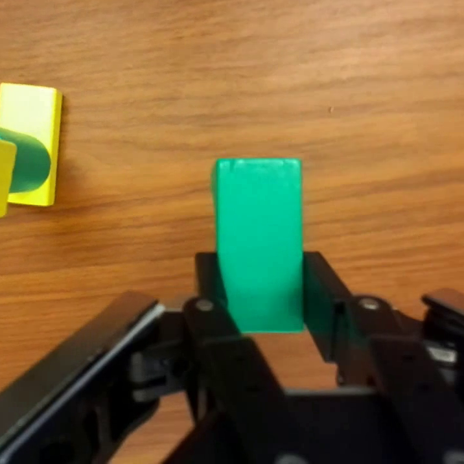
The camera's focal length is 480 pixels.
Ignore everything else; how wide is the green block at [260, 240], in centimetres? 2.9
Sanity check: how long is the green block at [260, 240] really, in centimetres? 5.8
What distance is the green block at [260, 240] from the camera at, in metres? 0.157
